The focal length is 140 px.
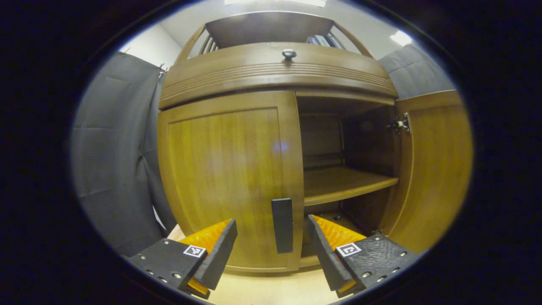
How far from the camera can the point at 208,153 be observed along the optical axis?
219mm

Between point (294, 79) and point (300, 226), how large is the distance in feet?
1.04

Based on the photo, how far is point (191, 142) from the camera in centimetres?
21.7

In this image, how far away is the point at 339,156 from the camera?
0.58 metres

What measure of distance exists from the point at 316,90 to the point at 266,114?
115 mm

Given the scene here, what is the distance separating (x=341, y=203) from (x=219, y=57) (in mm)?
837

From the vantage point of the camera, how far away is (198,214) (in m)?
0.23

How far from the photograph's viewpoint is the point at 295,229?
0.23m

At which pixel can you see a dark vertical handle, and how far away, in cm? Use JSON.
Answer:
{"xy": [282, 225], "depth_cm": 20.6}

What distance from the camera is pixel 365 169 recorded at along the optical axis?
0.40 meters

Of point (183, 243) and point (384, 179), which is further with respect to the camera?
point (384, 179)

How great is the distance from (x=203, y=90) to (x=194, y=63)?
0.11m

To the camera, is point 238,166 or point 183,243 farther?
point 238,166

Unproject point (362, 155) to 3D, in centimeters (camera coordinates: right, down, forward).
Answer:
(34.2, 0.2, 42.0)

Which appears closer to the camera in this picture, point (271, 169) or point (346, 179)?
point (271, 169)

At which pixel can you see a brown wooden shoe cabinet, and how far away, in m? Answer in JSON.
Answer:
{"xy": [275, 72], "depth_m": 0.210}

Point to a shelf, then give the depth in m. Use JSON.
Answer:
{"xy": [339, 184], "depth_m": 0.309}

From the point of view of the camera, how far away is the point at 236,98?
0.21 meters

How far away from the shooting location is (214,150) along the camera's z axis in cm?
21.9

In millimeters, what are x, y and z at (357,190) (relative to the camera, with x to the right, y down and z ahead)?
(195, 91, 251)
